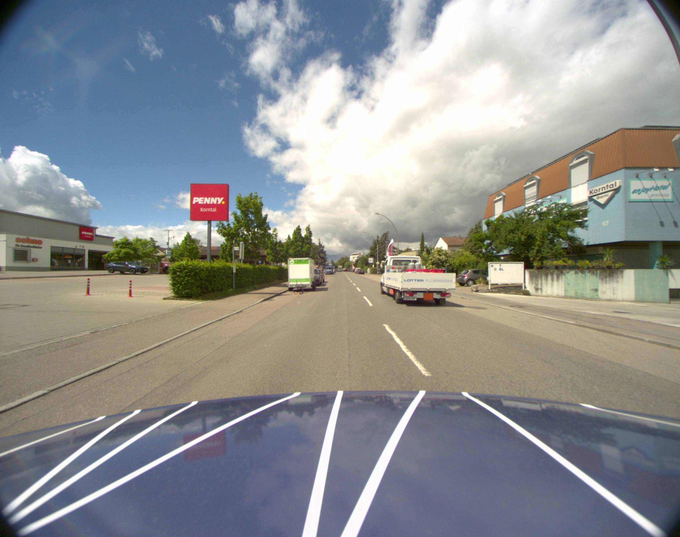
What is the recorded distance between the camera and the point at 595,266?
16.2 m

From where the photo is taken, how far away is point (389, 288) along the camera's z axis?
11614mm

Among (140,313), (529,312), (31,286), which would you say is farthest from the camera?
(31,286)

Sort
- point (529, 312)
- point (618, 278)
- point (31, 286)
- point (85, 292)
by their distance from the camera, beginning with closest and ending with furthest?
1. point (529, 312)
2. point (85, 292)
3. point (31, 286)
4. point (618, 278)

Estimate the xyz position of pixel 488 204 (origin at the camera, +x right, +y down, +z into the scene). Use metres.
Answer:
(19.01, -8.24, 31.18)

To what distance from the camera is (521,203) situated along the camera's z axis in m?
25.1

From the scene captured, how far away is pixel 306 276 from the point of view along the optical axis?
16617mm

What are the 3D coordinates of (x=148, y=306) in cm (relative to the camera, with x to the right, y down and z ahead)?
(-771, 153, 976)

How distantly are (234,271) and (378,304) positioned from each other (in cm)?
924

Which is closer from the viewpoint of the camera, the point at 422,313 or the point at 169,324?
the point at 169,324

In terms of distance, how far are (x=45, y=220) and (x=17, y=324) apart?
43.9 metres

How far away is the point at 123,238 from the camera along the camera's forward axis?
28.0m

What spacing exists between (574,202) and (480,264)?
31.7 ft

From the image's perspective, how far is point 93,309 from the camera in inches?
343

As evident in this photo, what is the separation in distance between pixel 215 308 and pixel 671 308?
82.2 ft

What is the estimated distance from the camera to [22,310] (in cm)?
804

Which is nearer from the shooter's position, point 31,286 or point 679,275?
point 31,286

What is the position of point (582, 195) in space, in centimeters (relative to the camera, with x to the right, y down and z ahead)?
(1890, -565, 1895)

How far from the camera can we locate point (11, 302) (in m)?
9.18

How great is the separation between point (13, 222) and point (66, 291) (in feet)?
110

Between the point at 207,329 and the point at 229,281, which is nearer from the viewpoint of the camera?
the point at 207,329

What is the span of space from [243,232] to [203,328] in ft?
45.3

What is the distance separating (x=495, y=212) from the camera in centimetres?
2951
